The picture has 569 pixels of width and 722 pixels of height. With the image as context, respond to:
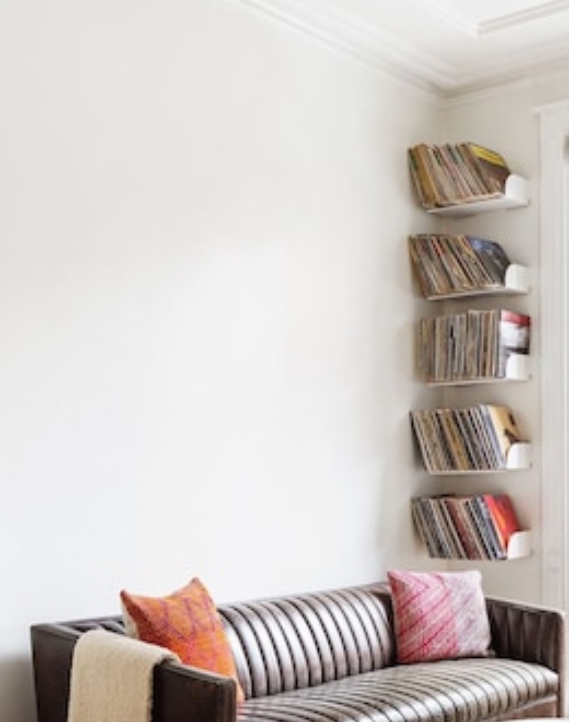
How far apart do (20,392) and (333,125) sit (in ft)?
6.85

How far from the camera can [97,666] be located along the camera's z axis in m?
3.55

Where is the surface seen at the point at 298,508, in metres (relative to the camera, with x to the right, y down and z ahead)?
(0.06, 0.62, 5.03)

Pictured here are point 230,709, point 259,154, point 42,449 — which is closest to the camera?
point 230,709

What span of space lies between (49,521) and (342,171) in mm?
2180

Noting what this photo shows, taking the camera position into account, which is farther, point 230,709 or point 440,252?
point 440,252

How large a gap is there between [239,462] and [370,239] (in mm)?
1346

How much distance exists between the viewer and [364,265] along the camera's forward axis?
18.0ft

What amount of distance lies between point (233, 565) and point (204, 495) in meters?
0.32

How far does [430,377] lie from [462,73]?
4.93 feet

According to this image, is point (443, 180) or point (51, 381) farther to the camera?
point (443, 180)

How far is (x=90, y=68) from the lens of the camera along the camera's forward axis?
4285 millimetres

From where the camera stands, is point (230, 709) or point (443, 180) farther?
point (443, 180)

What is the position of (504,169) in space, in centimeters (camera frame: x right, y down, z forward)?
(104, -90, 558)

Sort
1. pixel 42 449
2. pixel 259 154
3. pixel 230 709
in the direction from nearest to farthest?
pixel 230 709
pixel 42 449
pixel 259 154

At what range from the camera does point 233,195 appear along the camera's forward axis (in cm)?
482

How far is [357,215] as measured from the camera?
5449 millimetres

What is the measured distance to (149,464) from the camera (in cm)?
441

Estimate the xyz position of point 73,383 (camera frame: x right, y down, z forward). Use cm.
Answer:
(-72, 8, 416)

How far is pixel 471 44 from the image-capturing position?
549 cm

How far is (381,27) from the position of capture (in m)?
5.33

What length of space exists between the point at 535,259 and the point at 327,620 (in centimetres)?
206

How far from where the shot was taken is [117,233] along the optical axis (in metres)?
4.34
